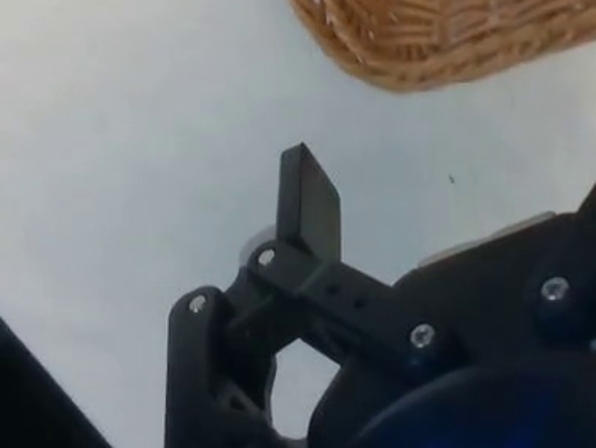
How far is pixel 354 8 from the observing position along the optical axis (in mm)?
332

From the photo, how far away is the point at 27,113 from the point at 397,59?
21.5cm

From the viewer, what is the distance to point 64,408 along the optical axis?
2.374 ft

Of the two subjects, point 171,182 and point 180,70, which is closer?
point 180,70

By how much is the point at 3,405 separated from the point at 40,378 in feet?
0.38

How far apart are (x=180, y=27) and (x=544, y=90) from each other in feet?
0.52

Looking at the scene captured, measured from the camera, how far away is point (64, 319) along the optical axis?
57.9 centimetres

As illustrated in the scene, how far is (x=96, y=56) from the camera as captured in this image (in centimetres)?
44.3

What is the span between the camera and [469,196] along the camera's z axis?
453mm

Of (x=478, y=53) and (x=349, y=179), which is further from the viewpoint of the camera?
(x=349, y=179)

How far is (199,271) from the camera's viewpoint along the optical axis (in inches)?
20.77

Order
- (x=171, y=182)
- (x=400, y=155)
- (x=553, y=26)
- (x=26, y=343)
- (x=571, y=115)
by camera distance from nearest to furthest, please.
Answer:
(x=553, y=26), (x=571, y=115), (x=400, y=155), (x=171, y=182), (x=26, y=343)

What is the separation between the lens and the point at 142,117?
46.1 centimetres

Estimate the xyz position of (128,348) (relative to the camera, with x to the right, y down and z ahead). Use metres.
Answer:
(-0.101, 0.074, 0.586)

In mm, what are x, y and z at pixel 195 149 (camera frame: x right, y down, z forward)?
(-49, -36, 468)

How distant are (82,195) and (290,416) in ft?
0.64

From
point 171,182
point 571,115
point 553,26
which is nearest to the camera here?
point 553,26

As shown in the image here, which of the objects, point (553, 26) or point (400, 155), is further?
point (400, 155)

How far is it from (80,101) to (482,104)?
18.7cm

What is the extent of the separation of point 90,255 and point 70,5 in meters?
0.16

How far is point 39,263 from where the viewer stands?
549 millimetres

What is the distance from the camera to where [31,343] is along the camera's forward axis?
1.973ft

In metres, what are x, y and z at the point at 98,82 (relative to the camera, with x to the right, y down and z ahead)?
(-0.091, -0.065, 0.453)
